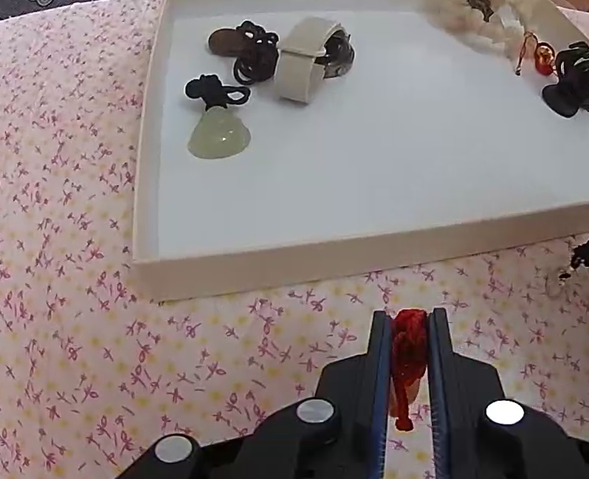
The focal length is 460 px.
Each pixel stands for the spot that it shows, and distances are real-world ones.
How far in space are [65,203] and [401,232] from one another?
0.17 meters

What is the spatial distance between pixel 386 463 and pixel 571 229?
0.15 meters

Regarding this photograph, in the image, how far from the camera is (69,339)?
181 mm

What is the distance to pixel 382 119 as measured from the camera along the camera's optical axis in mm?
261

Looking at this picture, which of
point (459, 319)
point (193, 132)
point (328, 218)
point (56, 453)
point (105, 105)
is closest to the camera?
point (56, 453)

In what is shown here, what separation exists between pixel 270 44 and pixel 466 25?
0.16m

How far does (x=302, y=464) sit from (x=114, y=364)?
0.14 meters

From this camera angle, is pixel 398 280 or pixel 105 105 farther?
pixel 105 105

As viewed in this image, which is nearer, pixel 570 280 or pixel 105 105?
pixel 570 280

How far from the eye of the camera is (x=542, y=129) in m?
0.27

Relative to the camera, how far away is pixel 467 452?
2.65 inches

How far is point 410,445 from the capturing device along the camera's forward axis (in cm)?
16.2

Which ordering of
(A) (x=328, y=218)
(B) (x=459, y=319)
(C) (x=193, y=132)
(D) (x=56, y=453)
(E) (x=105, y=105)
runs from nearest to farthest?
(D) (x=56, y=453) → (B) (x=459, y=319) → (A) (x=328, y=218) → (C) (x=193, y=132) → (E) (x=105, y=105)

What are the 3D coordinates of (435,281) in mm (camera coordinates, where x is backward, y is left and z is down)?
(-202, -64, 20)

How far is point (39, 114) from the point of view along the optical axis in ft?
0.85

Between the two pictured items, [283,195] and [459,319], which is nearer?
[459,319]

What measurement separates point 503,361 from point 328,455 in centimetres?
13.8

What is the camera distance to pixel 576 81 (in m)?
0.26

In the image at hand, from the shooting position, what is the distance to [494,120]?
10.48 inches

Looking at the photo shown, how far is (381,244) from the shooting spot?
0.18 metres

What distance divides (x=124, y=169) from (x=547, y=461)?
232 mm

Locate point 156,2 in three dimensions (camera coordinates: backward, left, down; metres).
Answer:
(-0.335, 0.127, -0.191)

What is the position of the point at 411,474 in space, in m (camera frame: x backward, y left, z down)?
(-0.155, -0.040, 0.091)
